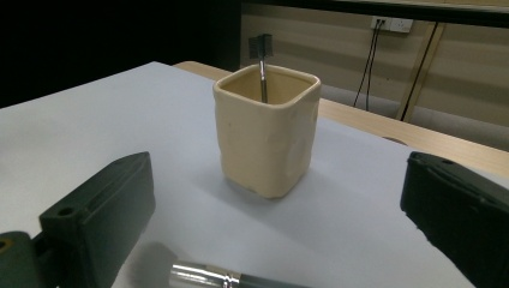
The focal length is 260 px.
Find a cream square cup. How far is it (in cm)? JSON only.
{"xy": [265, 130], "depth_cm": 21.1}
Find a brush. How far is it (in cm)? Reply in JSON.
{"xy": [261, 42], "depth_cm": 26.9}
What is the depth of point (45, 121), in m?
0.401
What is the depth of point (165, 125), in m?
0.386
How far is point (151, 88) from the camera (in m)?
0.498
